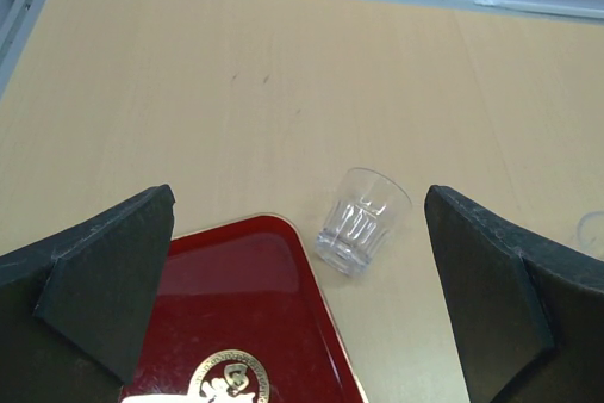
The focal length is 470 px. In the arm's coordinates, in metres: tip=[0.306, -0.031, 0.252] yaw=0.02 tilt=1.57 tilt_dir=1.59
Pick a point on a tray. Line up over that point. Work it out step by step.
Tray: at (241, 348)
Where the gripper would land: (262, 372)
Gap right in the picture ≈ -0.017 m
Gap up in the picture ≈ 0.015 m
Picture right, in the arm's axes = (cos(yaw), sin(yaw)) = (cos(0.02), sin(0.02)) = (1.000, 0.020)
Picture up, in the arm's axes = (-sin(yaw), cos(yaw)) = (-0.020, 1.000)
Move = gap right × picture right + gap up × picture up = -0.017 × (1.000, 0.020) + 0.015 × (-0.020, 1.000) = (-0.017, 0.015) m
Target = tip + move = (0.306, -0.031) + (-0.017, 0.015) = (0.289, -0.016) m
Length of the move = √((-0.017)² + 0.015²) = 0.023 m
Lined up already (within 0.02 m)? 0.023 ≥ 0.02, so no
